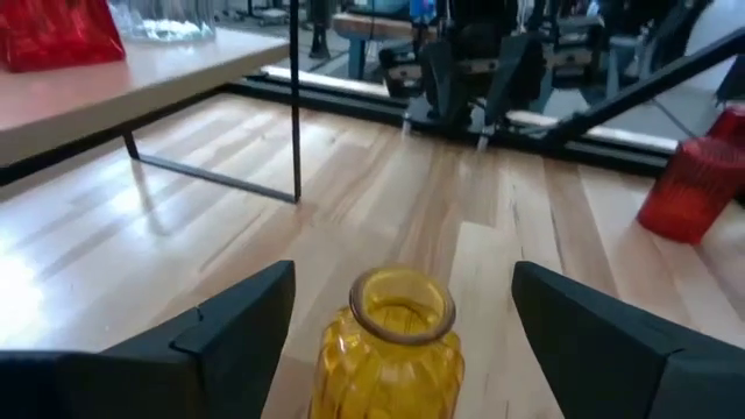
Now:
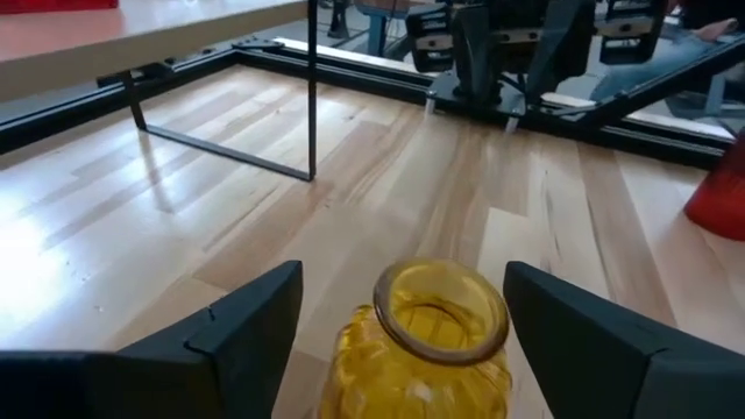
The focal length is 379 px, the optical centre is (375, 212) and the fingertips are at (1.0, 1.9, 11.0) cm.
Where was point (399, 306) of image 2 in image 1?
[371, 306]
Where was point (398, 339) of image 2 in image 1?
[370, 328]
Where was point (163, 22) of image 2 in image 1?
[166, 73]
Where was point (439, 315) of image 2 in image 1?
[404, 312]
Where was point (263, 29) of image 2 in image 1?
[252, 69]
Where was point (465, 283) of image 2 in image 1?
[422, 285]
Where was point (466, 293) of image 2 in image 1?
[423, 294]
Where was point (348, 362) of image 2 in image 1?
[331, 353]
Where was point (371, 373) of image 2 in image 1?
[350, 358]
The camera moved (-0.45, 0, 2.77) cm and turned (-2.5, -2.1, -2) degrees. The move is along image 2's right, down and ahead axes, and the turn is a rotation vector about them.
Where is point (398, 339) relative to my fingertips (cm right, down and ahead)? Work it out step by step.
Same point in image 1: (370, 328)
Lens distortion: small
With the camera's turn undone = (370, 328) rotated by (2.5, 2.1, 2) degrees = (380, 310)
Disparity in y = 310 - 339 = -29 px
Pixels from centre = 310 - 212 = 98 px
Depth = (focal length × move down - pixels from centre × move ahead) / disparity = (379 × 0 - 98 × 2.77) / (-29) = (0 - 271.46) / (-29) = -271.46 / (-29) = 9.4 cm
Right of the camera = (x - centre x) × depth / focal length = (398 - 375) × 9.4 / 379 = 0.6 cm
Down from the camera = (y - centre y) × depth / focal length = (339 - 212) × 9.4 / 379 = 3.1 cm
From the fingertips = (right, down, depth) - fingertips = (0.6, 3.1, 9.4) - (1.0, 1.9, 11.0) = (-0.4, 1.2, -1.6) cm
Would closing now pinch that exact spot? yes
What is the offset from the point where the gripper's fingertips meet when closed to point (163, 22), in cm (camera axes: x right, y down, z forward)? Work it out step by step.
Same point in image 1: (166, 73)
Lens distortion: small
With the camera's turn undone = (166, 73) rotated by (2.5, 2.1, 2) degrees = (186, 50)
Disparity in y = 50 - 22 = 28 px
Pixels from centre = 50 - 212 = -162 px
Depth = (focal length × move down - pixels from centre × move ahead) / disparity = (379 × 0 - (-162) × 2.77) / 28 = (0 - (-448.74)) / 28 = 448.74 / 28 = 16.0 cm
Right of the camera ≈ -9.1 cm
Down from the camera ≈ -8.1 cm
From the fingertips = (right, down, depth) - fingertips = (-9.1, -8.1, 16.0) - (1.0, 1.9, 11.0) = (-10.1, -10.0, 5.0) cm
Would closing now pinch that exact spot? no
